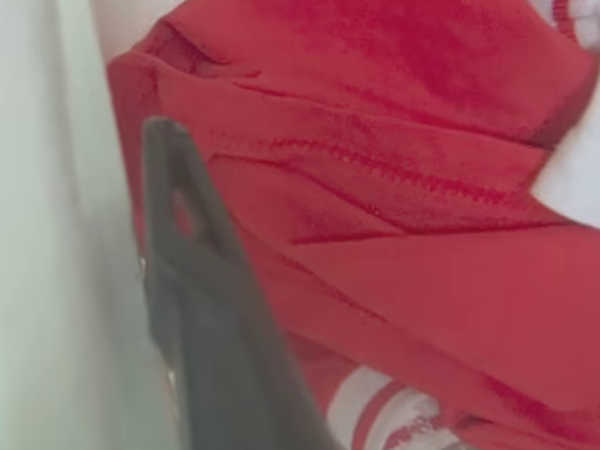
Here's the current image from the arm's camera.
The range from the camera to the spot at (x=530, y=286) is 0.194 metres.
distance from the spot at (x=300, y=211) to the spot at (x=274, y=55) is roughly 0.041 metres
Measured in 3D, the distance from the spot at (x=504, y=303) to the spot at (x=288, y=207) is 0.054 metres.
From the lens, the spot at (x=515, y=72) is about 0.189 metres away.
